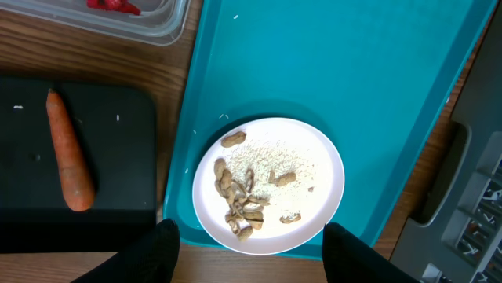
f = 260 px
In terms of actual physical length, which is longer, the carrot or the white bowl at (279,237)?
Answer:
white bowl
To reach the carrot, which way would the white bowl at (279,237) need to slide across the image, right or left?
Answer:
left
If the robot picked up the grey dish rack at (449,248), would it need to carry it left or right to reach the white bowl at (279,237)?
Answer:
left
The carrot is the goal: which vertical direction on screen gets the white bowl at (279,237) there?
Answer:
up
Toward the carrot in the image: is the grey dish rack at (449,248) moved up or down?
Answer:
up
